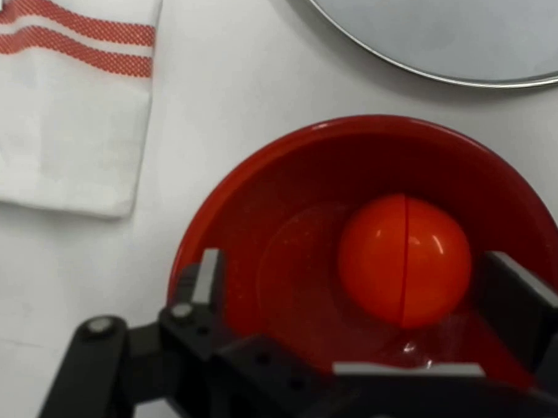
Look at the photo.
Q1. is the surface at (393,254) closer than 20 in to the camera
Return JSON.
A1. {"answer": true}

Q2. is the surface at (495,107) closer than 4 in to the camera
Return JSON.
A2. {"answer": false}

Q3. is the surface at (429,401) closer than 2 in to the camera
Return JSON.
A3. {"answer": false}

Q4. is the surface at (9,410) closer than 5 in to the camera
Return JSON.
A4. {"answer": false}

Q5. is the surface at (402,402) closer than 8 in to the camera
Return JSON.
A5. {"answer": true}

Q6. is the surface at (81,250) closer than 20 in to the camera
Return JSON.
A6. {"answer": true}

